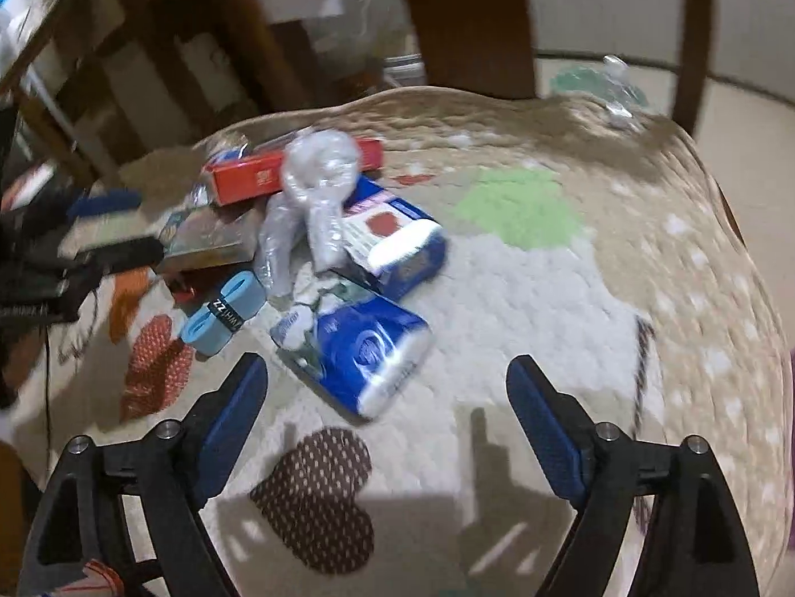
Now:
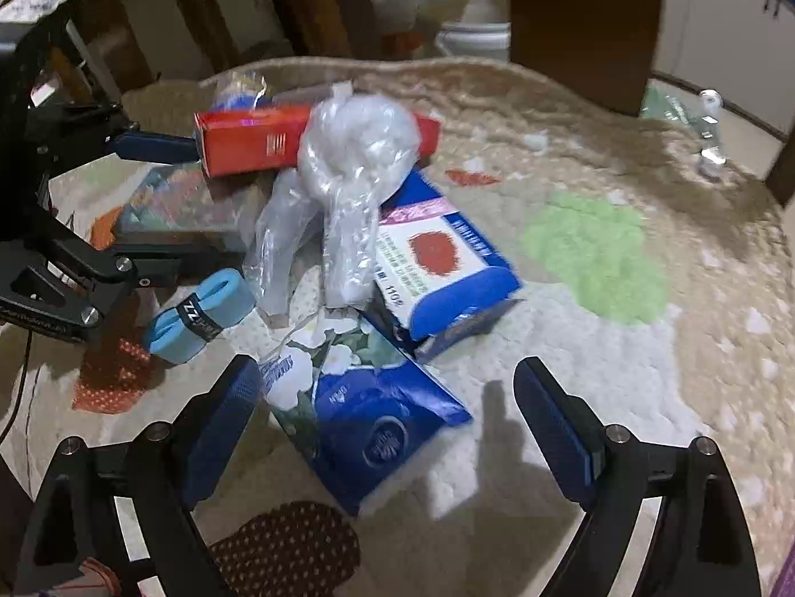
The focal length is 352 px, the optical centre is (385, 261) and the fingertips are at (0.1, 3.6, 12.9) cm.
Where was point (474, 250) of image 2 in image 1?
[409, 216]
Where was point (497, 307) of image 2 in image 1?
[436, 252]
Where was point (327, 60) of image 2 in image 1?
[290, 113]
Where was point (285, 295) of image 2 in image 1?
[288, 281]
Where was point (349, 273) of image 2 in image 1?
[326, 244]
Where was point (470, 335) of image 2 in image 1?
[423, 279]
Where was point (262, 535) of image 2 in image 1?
[292, 466]
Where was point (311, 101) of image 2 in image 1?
[283, 144]
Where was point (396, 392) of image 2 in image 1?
[371, 316]
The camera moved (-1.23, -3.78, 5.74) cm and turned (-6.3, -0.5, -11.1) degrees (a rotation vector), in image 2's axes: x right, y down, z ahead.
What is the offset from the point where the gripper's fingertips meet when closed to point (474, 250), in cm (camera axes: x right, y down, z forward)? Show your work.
Match in image 1: (409, 216)
Lens distortion: small
Without the rotation = (409, 216) rotated by (6.3, 0.5, 11.1) degrees = (425, 182)
Disparity in y = 182 - 250 = -68 px
Pixels from centre = 182 - 261 = -79 px
Depth = (focal length * move down - pixels from centre * move ahead) / disparity = (352 * (-3.78) - (-79) * 5.74) / (-68) = (-1330.56 - (-453.46)) / (-68) = -877.1 / (-68) = 12.9 cm
Right of the camera = (x - centre x) * depth / focal length = (474 - 385) * 12.9 / 352 = 3.3 cm
Down from the camera = (y - centre y) * depth / focal length = (250 - 261) * 12.9 / 352 = -0.4 cm
Offset = (right, down, depth) - fingertips = (3.3, -0.4, 12.9) - (0.1, 3.6, 12.9) = (3.2, -4.0, 0.0) cm
Would the fingertips close on that exact spot? no
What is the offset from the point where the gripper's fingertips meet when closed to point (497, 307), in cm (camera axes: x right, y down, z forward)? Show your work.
Match in image 1: (436, 252)
Lens distortion: small
Without the rotation = (436, 252) rotated by (6.3, 0.5, 11.1) degrees = (444, 224)
Disparity in y = 224 - 307 = -83 px
Pixels from centre = 224 - 261 = -37 px
Depth = (focal length * move down - pixels from centre * move ahead) / disparity = (352 * (-3.78) - (-37) * 5.74) / (-83) = (-1330.56 - (-212.38)) / (-83) = -1118.18 / (-83) = 13.5 cm
Right of the camera: about 4.5 cm
Down from the camera: about 1.9 cm
Offset = (right, down, depth) - fingertips = (4.5, 1.9, 13.5) - (0.1, 3.6, 12.9) = (4.4, -1.7, 0.6) cm
Would the fingertips close on that exact spot? maybe
